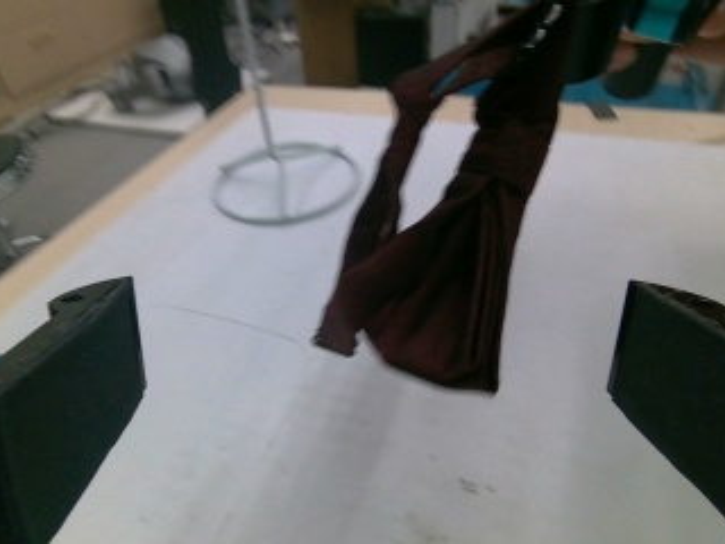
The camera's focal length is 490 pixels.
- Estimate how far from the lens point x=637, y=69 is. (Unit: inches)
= 8.6
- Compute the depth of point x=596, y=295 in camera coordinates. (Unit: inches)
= 12.9
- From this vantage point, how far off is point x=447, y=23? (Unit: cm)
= 182.6
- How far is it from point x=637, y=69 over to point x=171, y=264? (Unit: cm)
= 32.1
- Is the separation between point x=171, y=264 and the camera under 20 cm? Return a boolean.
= False
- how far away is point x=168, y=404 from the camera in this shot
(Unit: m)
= 0.278
